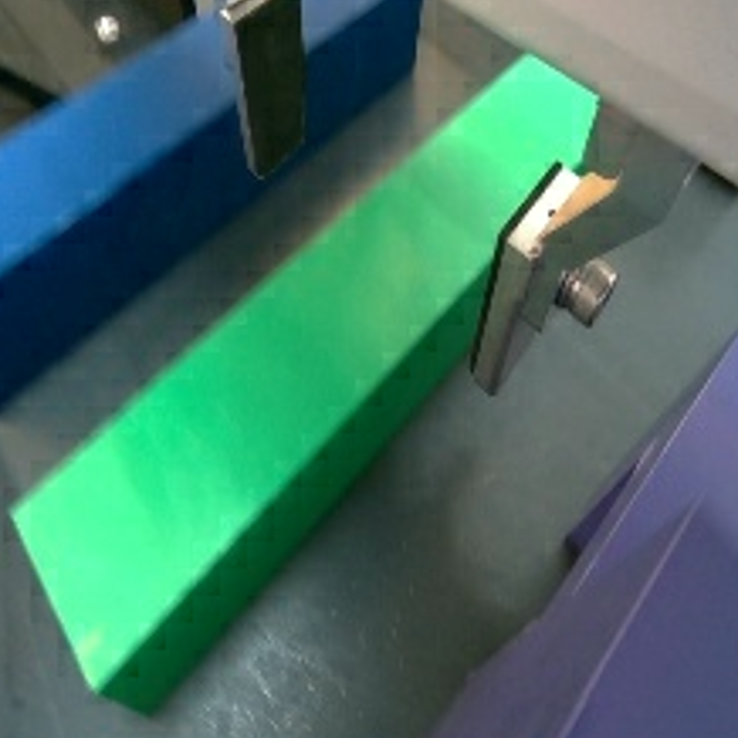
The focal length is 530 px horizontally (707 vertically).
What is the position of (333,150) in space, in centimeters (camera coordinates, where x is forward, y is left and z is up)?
(21.6, 1.5, 6.8)

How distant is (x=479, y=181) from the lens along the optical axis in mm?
162

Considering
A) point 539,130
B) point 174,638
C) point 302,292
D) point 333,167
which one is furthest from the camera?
point 333,167

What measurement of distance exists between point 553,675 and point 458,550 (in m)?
0.094

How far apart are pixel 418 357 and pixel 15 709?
0.406 feet

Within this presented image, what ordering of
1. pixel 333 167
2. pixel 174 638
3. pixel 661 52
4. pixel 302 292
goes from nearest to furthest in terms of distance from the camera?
pixel 661 52, pixel 174 638, pixel 302 292, pixel 333 167

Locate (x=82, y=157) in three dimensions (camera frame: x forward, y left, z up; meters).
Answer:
(0.156, 0.088, 0.049)

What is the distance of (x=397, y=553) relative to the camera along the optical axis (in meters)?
0.153

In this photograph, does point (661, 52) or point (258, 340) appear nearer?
point (661, 52)

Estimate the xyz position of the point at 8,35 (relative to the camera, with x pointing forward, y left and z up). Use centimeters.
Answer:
(20.4, 14.6, 10.2)

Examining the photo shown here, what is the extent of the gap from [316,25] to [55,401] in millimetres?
132

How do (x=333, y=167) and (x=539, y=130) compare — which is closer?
(x=539, y=130)

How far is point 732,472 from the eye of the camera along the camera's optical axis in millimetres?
95

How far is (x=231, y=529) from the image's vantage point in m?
0.115

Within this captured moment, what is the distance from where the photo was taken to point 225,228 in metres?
0.196

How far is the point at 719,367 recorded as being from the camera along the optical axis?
4.08 inches

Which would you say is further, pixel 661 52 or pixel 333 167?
pixel 333 167

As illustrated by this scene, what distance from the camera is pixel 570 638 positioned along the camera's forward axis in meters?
0.066

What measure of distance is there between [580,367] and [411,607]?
0.281ft

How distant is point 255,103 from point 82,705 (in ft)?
0.443

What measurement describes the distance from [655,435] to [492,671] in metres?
0.055

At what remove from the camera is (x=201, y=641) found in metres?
0.132

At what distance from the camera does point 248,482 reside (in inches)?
4.71
